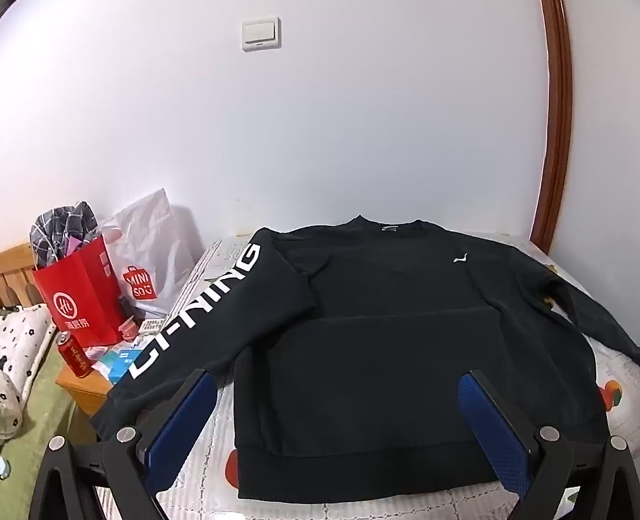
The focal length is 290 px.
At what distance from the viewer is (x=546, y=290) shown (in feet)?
1.301

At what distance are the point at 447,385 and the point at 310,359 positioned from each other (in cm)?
16.8

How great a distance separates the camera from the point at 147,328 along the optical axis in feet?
1.919

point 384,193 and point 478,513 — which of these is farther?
point 384,193

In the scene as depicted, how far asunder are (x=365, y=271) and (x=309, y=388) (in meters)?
0.256

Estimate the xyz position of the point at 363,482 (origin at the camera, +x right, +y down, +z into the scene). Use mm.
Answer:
(35, 191, 192)

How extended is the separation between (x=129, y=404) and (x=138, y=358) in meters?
0.092

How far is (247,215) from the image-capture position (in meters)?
0.694

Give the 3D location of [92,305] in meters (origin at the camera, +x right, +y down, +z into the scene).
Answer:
(-0.553, 0.092, 0.532)

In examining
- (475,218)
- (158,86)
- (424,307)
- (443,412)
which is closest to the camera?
(443,412)

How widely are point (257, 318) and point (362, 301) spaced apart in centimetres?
15.9

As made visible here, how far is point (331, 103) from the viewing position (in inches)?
22.45

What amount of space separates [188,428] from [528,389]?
0.351m

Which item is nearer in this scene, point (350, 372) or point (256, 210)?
point (350, 372)

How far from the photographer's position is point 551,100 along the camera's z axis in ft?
1.640

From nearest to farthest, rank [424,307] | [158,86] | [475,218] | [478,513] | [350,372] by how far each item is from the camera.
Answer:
[478,513] → [350,372] → [424,307] → [158,86] → [475,218]

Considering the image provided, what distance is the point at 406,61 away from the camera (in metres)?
0.514

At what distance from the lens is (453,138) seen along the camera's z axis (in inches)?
23.37

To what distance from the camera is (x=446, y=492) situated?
0.172 metres

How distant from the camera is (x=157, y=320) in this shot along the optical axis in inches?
23.85

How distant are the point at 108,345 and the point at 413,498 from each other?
743mm

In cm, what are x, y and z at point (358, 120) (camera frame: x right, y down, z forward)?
(8.2, -31.5, 58.8)

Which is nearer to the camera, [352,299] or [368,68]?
[352,299]
